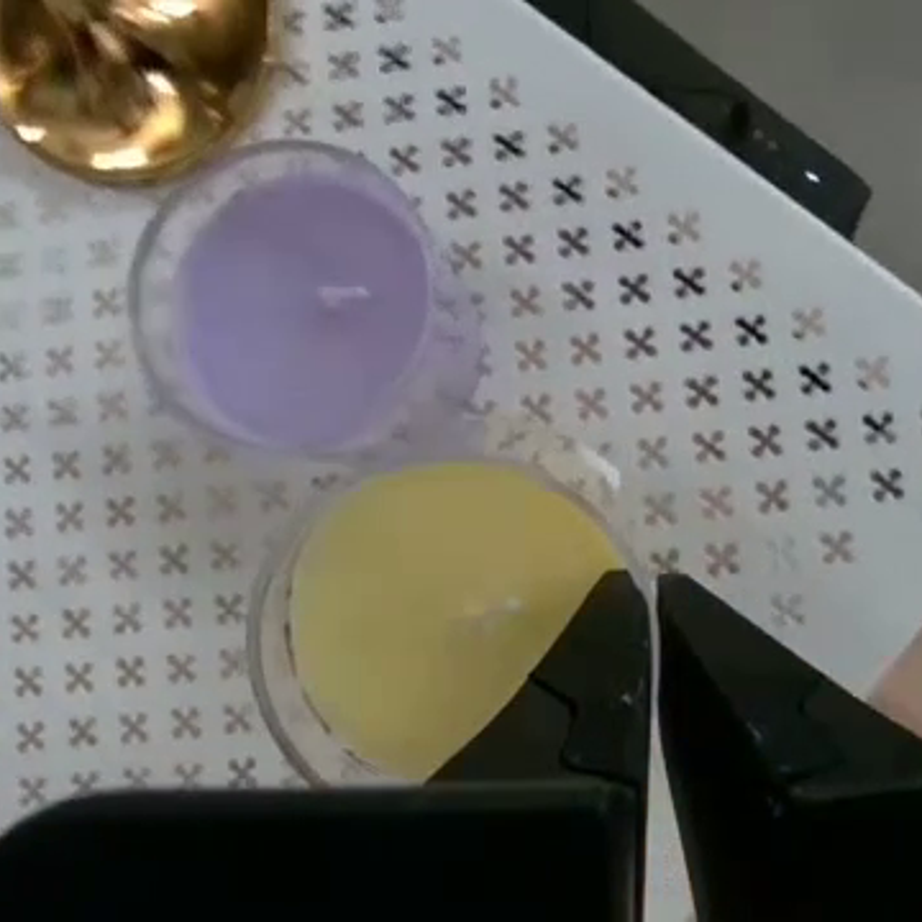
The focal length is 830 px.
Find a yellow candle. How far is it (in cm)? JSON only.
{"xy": [454, 559], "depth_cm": 11.2}
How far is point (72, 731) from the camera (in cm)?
17.1
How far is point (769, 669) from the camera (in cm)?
7.6
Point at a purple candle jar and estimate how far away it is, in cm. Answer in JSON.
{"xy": [306, 331], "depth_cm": 14.0}
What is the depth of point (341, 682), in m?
0.11
